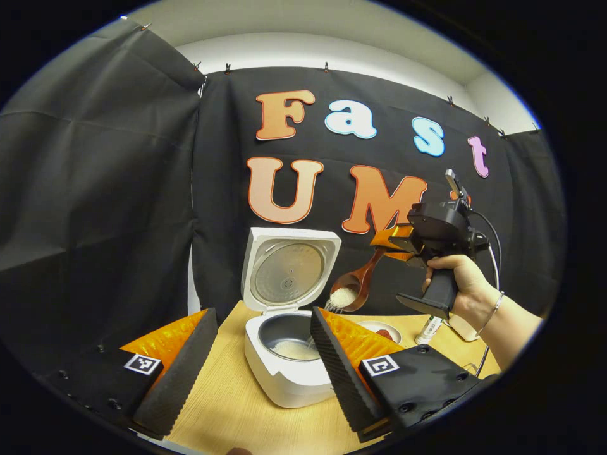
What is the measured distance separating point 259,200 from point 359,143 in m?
0.542

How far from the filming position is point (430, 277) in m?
0.222

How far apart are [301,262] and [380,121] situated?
2.729ft

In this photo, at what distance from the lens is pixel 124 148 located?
0.427 meters

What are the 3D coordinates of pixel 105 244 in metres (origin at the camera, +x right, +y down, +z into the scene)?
(-0.604, 0.061, 0.399)

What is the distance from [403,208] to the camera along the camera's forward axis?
32.24 inches

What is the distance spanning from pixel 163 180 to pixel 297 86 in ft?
2.767

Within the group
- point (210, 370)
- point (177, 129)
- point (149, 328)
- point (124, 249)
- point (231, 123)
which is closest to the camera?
point (210, 370)

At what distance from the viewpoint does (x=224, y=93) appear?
32.90 inches

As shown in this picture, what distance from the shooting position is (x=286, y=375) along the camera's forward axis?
0.846 feet

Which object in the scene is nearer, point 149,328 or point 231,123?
point 149,328

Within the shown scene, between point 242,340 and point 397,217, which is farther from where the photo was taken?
point 397,217

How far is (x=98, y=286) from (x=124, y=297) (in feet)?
0.418

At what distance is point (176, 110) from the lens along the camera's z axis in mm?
652

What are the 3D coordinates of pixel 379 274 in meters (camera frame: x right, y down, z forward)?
(0.354, 0.238, 0.863)

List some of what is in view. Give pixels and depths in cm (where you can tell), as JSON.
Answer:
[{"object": "table", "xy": [231, 410]}, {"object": "cooker", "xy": [289, 373], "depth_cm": 26.6}, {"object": "bottle", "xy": [429, 329]}, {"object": "plate", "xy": [381, 329], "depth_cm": 65.8}, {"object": "spoon", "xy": [355, 287], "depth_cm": 37.0}]

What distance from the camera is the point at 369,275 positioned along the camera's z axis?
36.1cm

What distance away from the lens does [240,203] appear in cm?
91.5
